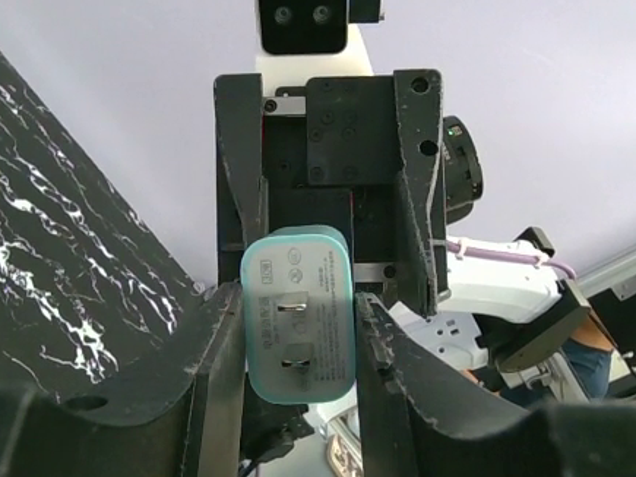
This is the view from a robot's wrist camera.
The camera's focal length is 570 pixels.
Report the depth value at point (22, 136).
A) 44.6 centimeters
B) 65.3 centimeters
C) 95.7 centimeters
B
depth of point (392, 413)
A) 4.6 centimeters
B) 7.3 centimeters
B
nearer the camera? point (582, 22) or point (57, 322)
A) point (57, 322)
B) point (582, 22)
A
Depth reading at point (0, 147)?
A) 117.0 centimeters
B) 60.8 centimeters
B
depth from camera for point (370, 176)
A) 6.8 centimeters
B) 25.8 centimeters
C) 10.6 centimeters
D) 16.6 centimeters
B
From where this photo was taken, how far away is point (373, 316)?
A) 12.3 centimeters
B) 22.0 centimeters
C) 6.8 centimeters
A
